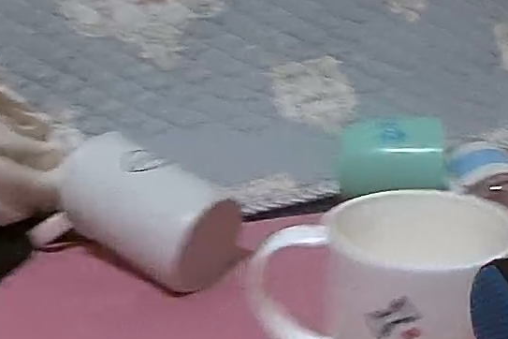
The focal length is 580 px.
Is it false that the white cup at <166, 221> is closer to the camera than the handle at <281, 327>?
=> Yes
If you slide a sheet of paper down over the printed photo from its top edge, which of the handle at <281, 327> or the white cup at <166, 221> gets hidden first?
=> The white cup
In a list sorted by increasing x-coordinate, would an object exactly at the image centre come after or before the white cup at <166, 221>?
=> After
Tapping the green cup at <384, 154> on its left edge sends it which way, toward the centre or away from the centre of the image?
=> Away from the centre
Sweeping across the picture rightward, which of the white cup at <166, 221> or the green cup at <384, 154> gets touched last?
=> The green cup
